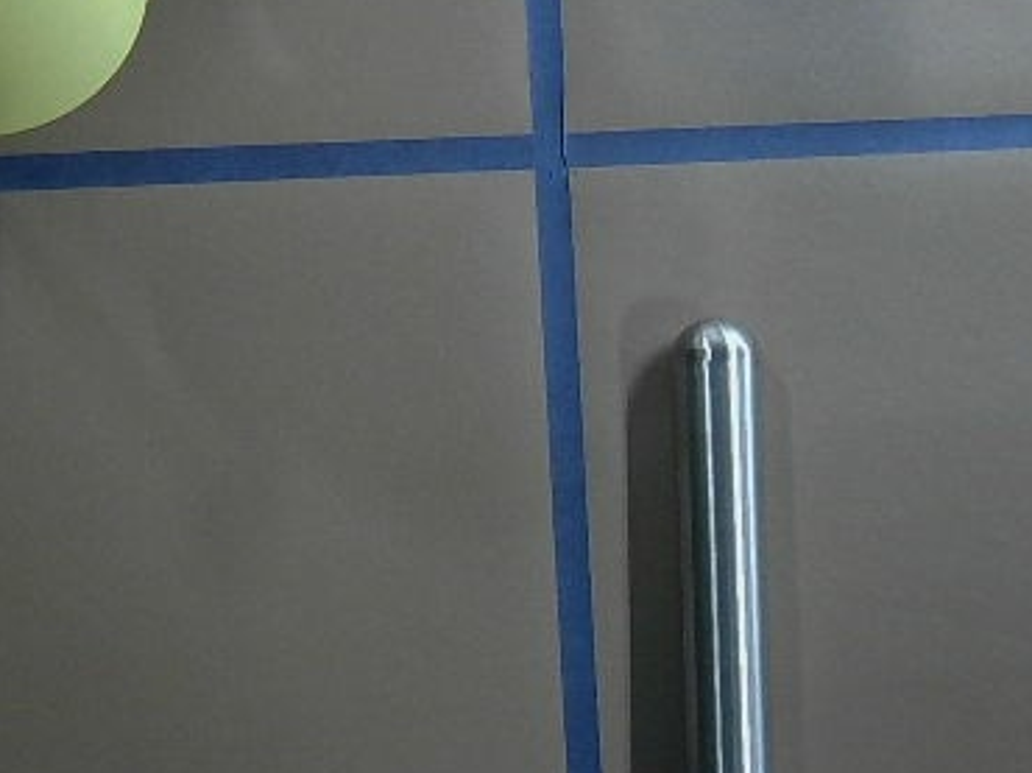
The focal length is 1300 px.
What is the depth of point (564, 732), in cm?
36.7
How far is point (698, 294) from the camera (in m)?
0.369
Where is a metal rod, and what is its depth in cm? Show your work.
Location: (721, 486)
Endpoints: (688, 641), (763, 639)
Size in the image = √((763 - 688)² + (641 - 639)²) = 75 px
Physical size ≈ 2.1 cm
Distance = focal length × physical size / size in the image = 1300 × 2.1 / 75 = 36.4 cm
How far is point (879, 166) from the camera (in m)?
0.372
